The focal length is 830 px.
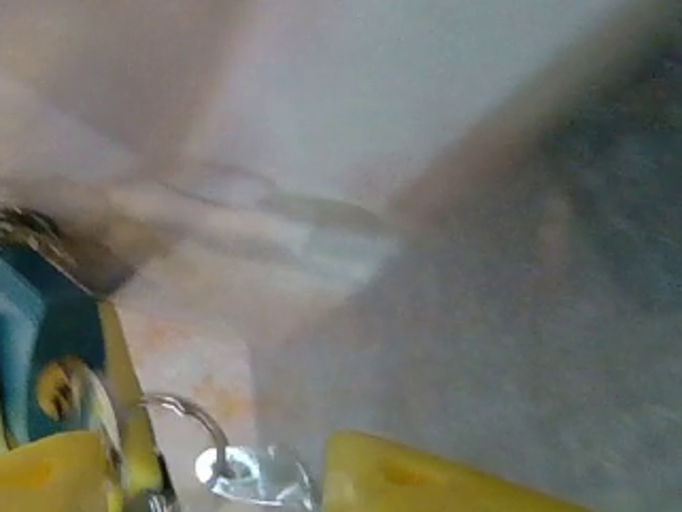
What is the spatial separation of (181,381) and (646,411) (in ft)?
2.035

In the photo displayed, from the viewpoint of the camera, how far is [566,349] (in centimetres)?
20.4

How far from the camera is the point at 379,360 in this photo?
1.147 ft

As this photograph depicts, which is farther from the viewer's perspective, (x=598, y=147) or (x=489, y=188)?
(x=489, y=188)

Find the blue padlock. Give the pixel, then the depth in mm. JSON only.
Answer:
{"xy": [35, 347], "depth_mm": 110}

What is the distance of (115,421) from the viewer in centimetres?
11.7

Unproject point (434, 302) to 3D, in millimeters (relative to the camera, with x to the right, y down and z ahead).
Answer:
(30, 15, 283)

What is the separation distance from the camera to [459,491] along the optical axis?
0.079m

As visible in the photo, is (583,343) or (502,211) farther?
(502,211)

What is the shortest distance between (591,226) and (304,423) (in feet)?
1.146

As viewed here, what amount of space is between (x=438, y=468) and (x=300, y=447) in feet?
1.508

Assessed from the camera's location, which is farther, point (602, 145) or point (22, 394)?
point (602, 145)

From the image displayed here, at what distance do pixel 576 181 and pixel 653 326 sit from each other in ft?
0.120

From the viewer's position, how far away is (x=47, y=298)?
0.109 m

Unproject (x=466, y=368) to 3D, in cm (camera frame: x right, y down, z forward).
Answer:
(3.7, 3.3, 26.3)

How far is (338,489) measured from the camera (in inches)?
3.34

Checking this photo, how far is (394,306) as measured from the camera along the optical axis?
324mm

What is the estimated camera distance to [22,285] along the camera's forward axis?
0.369 ft

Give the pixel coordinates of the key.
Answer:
[264,470]
